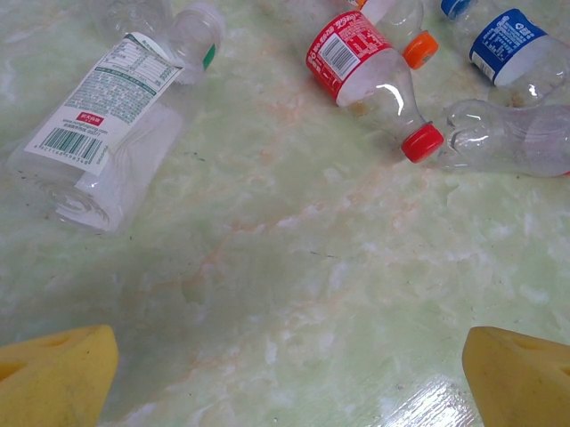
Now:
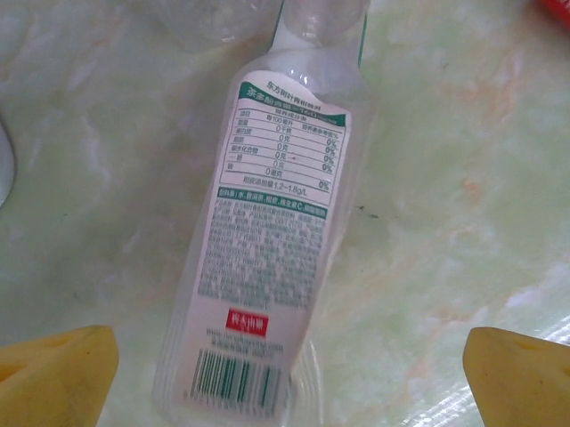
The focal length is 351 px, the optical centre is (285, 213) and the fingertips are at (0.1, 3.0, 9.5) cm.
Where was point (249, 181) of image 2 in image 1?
[115, 67]
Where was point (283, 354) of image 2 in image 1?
[106, 135]
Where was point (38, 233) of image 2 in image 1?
out of view
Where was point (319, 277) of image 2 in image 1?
[140, 117]
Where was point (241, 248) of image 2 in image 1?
[99, 90]
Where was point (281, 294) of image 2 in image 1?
[115, 112]
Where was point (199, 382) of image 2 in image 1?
[47, 141]
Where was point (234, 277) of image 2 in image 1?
[90, 100]
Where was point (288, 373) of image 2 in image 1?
[106, 145]
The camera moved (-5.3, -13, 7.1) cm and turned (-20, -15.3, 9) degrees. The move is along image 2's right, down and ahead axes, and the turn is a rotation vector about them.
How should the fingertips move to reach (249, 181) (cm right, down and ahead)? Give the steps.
Same point in image 1: (115, 67)
Lens distortion: small
Without the rotation = (115, 67) rotated by (20, 15.3, -9) degrees = (164, -53)
Disparity in y = -53 - 181 = -234 px
Pixels from centre = -53 - 213 = -266 px
Depth = (focal length * move down - pixels from centre * move ahead) / disparity = (351 * (-13) - (-266) * 7.1) / (-234) = (-4563 - (-1888.6)) / (-234) = -2674.4 / (-234) = 11.4 cm
Right of the camera = (x - centre x) * depth / focal length = (249 - 285) * 11.4 / 351 = -1.2 cm
Down from the camera = (y - centre y) * depth / focal length = (181 - 213) * 11.4 / 351 = -1.0 cm
Offset = (right, down, depth) - fingertips = (-1.2, -1.0, 11.4) - (0.1, 3.0, 9.5) = (-1.3, -4.0, 1.9) cm
Would the fingertips close on that exact spot? no
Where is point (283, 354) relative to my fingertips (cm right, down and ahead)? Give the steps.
Same point in image 1: (106, 135)
Lens distortion: small
Without the rotation = (106, 135) rotated by (20, 15.3, -9) degrees = (178, 31)
Disparity in y = 31 - 354 = -323 px
Pixels from centre = 31 - 213 = -182 px
Depth = (focal length * move down - pixels from centre * move ahead) / disparity = (351 * (-13) - (-182) * 7.1) / (-323) = (-4563 - (-1292.2)) / (-323) = -3270.8 / (-323) = 10.1 cm
Right of the camera = (x - centre x) * depth / focal length = (283 - 285) * 10.1 / 351 = -0.1 cm
Down from the camera = (y - centre y) * depth / focal length = (354 - 213) * 10.1 / 351 = 4.1 cm
Offset = (right, down, depth) - fingertips = (-0.1, 4.1, 10.1) - (0.1, 3.0, 9.5) = (-0.2, 1.1, 0.6) cm
Would the fingertips close on that exact spot? maybe
